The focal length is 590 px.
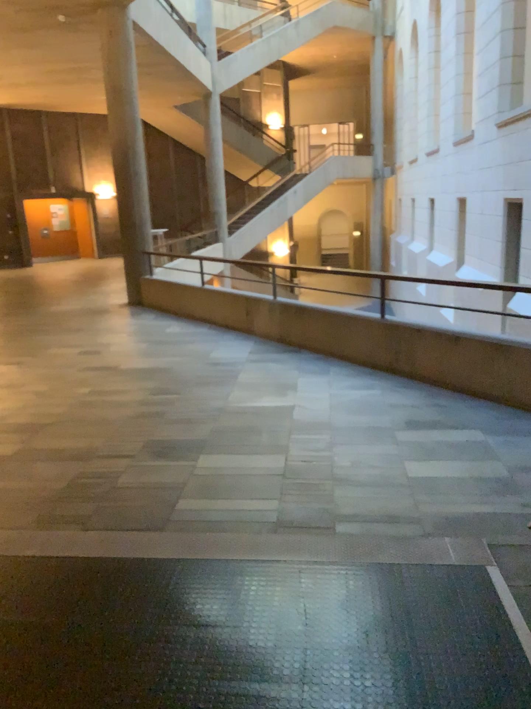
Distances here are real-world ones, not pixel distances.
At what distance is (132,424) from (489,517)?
8.93 ft

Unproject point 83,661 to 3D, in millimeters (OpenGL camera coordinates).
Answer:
(-663, -1151, -2168)

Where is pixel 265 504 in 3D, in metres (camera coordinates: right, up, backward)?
(0.01, -0.89, -3.36)

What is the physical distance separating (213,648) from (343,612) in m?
0.54

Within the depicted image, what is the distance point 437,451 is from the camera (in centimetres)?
394

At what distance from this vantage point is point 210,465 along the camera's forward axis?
388 centimetres

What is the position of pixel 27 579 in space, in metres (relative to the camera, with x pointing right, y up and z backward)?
(-1.08, -1.06, -2.71)

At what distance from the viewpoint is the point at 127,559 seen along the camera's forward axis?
2.84m

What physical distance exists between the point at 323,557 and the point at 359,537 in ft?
0.84

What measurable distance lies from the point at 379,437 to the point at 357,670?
2.24 m

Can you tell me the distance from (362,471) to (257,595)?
139 cm

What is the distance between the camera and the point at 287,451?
159 inches

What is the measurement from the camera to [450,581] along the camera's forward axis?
2.56 meters

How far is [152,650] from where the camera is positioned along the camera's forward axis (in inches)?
87.0

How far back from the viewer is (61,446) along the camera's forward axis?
4.28 meters

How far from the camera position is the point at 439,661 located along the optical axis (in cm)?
210

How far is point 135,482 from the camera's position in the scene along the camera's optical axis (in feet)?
12.1
